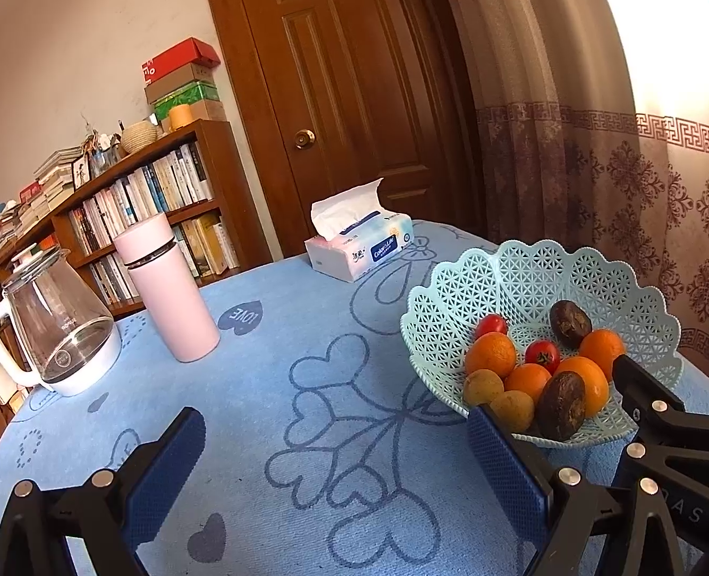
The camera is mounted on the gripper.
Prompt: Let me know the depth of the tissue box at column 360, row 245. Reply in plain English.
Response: About 404 mm.

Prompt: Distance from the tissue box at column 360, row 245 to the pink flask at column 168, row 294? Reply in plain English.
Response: Somewhere around 231 mm.

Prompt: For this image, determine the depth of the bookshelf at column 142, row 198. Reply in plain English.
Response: It's about 977 mm away.

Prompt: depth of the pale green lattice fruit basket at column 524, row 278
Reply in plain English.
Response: Estimated at 283 mm.

